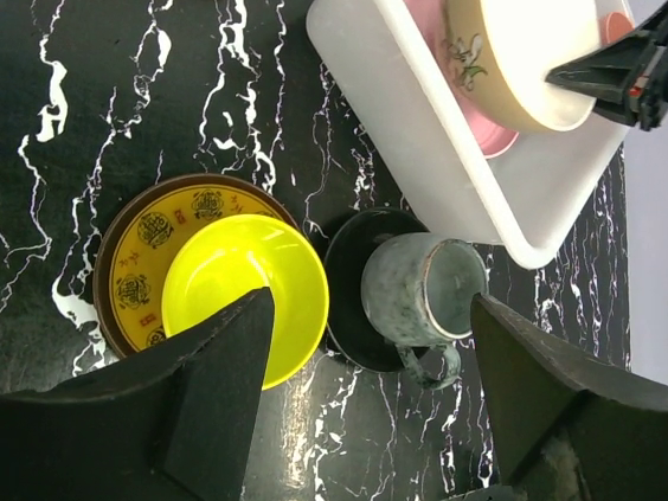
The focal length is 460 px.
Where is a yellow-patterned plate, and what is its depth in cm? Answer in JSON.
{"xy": [146, 236], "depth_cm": 30.3}
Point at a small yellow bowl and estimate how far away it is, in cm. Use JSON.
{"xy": [243, 254], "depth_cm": 32.9}
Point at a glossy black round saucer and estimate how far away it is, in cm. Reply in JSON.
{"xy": [370, 227], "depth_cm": 41.3}
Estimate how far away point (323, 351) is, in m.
0.389
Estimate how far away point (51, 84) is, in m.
0.282
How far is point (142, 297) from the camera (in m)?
0.300
